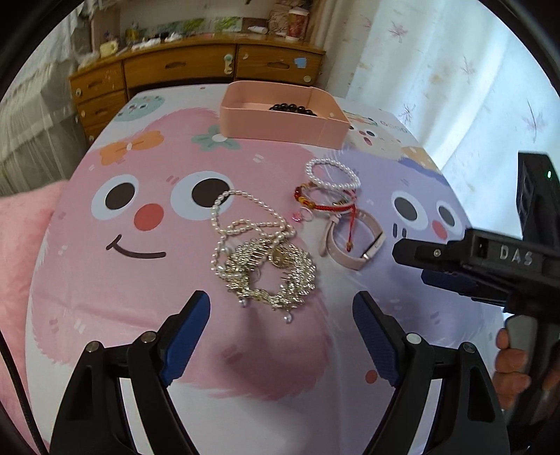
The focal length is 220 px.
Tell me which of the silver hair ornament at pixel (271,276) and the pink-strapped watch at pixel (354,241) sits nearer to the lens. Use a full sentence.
Of the silver hair ornament at pixel (271,276) and the pink-strapped watch at pixel (354,241), nearest the camera position is the silver hair ornament.
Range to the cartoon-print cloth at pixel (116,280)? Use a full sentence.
From the lens, the cartoon-print cloth at pixel (116,280) is about 151 millimetres away.
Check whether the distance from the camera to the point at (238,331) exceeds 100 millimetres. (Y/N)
Y
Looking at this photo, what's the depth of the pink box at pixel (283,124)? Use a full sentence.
The camera sees the pink box at pixel (283,124) at a depth of 259 millimetres.
